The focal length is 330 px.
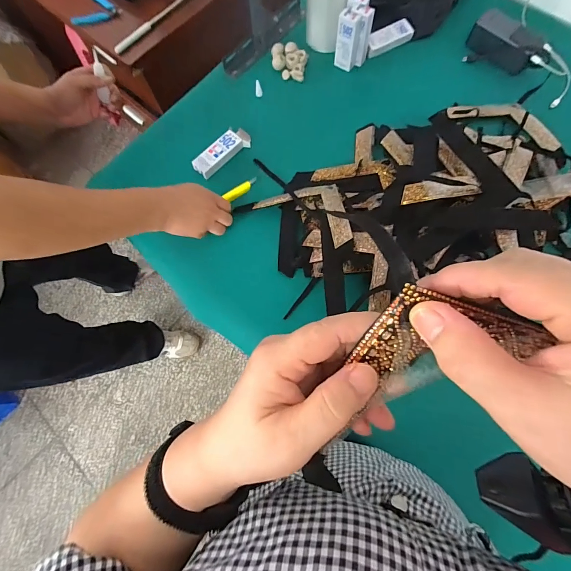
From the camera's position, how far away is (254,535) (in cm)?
19.3

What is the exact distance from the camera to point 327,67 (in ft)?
2.225

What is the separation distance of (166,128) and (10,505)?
1371mm

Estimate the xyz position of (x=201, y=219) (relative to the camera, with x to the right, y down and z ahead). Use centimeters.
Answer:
(-13.7, -10.8, 52.4)

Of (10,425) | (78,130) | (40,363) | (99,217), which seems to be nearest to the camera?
(99,217)

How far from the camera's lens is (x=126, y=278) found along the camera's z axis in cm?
117.5

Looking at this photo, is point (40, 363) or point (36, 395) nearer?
point (40, 363)

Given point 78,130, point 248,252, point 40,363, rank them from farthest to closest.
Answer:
point 78,130
point 40,363
point 248,252

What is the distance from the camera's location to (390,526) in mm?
192

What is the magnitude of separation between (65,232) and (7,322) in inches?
16.30

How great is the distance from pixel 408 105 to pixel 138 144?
1.813 ft

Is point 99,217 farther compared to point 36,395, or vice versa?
point 36,395

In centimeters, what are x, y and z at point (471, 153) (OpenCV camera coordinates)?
(26.9, -19.3, 48.0)

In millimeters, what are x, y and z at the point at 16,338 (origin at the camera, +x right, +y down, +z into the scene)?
(-568, 110, 675)

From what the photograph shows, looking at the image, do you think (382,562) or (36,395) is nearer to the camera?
(382,562)

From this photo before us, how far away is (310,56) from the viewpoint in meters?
0.689

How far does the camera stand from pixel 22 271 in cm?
61.7

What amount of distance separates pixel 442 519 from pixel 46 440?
1369 mm

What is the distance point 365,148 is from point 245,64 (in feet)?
1.159

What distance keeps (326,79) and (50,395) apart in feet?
4.528

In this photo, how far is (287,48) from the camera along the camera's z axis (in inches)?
26.57

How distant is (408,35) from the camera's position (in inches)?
26.27

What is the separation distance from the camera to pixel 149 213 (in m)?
0.464
